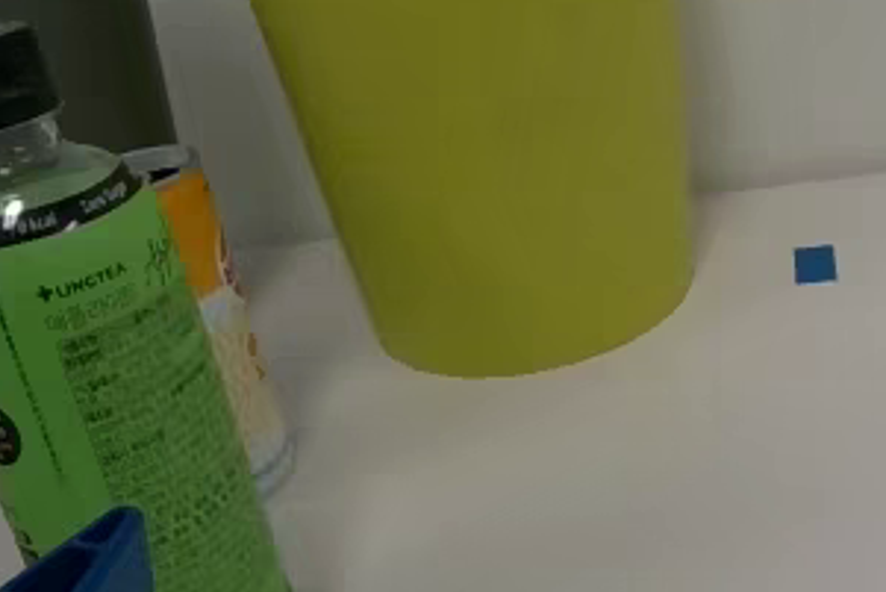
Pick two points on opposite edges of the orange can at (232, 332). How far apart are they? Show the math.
True size ~ 13.4 cm
Endpoints: (158, 149), (287, 469)
Size in pixels = sqrt((287 - 158)**2 + (469 - 149)**2) = 345 px
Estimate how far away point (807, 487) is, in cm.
39.3
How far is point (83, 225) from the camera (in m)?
0.274
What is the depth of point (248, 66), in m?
0.658
